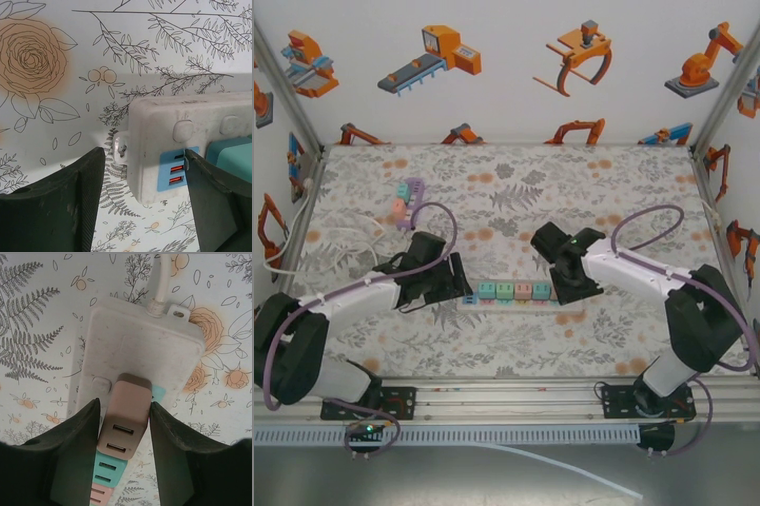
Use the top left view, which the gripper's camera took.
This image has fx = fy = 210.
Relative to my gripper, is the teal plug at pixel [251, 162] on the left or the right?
It's right for the teal plug at pixel [251, 162].

